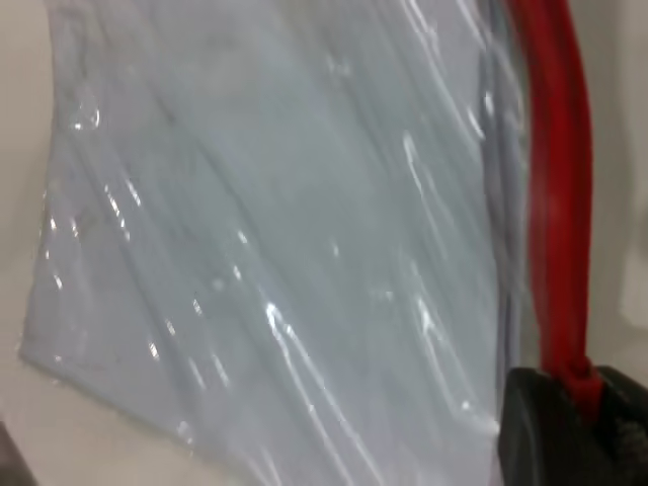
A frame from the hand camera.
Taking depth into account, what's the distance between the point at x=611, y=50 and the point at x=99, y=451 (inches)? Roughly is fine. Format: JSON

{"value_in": 9}

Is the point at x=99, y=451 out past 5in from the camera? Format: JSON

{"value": true}

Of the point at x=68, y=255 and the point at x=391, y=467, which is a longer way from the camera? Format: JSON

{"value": "point at x=68, y=255"}

